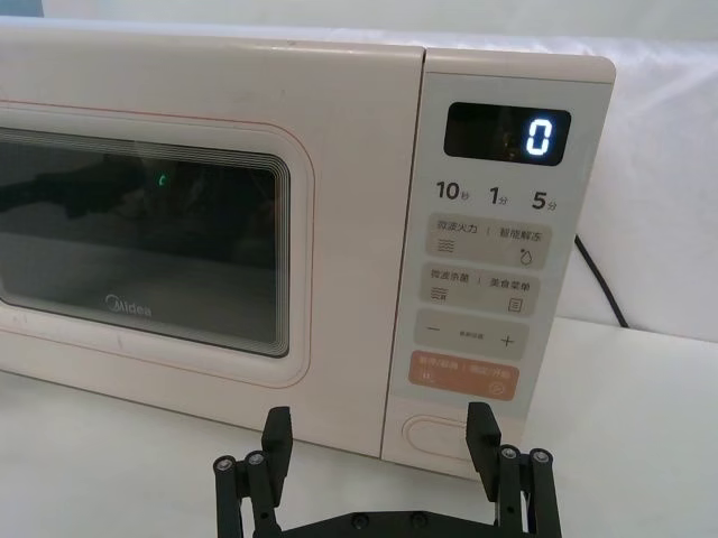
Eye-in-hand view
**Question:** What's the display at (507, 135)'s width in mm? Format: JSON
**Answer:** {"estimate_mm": 24}

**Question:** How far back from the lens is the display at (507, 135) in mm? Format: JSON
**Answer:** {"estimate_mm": 197}

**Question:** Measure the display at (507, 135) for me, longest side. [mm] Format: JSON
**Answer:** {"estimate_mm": 53}

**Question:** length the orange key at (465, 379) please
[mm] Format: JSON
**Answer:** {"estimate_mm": 59}

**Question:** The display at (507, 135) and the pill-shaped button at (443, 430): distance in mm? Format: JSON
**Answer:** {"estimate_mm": 170}

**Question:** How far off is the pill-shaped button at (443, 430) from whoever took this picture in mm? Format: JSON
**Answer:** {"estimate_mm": 262}

